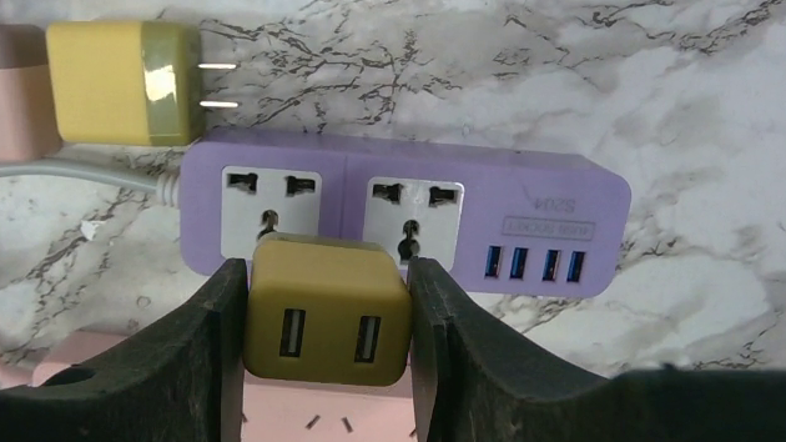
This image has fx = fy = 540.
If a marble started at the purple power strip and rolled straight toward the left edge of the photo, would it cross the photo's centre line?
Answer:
yes
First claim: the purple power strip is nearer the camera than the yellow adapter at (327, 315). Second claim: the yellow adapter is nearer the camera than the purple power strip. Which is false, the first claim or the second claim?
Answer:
the first claim
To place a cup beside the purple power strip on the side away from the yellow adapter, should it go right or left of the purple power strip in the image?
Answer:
right
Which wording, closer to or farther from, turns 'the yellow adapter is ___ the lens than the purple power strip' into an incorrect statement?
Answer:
farther from
